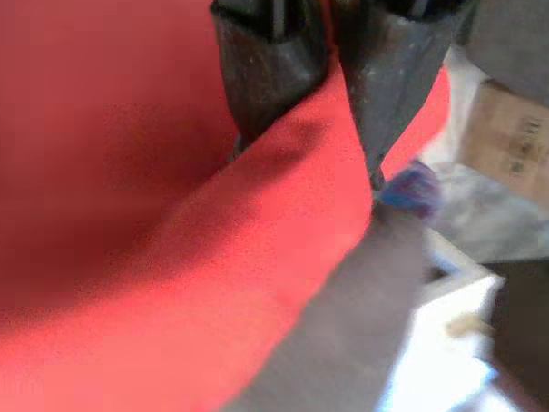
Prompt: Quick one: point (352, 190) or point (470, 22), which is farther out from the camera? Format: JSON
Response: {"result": "point (470, 22)"}

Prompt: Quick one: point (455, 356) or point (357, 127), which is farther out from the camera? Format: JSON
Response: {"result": "point (455, 356)"}

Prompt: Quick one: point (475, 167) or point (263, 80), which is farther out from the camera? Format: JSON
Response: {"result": "point (475, 167)"}

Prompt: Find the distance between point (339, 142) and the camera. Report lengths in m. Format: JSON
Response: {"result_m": 0.060}

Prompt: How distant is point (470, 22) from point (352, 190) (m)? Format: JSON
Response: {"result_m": 0.908}

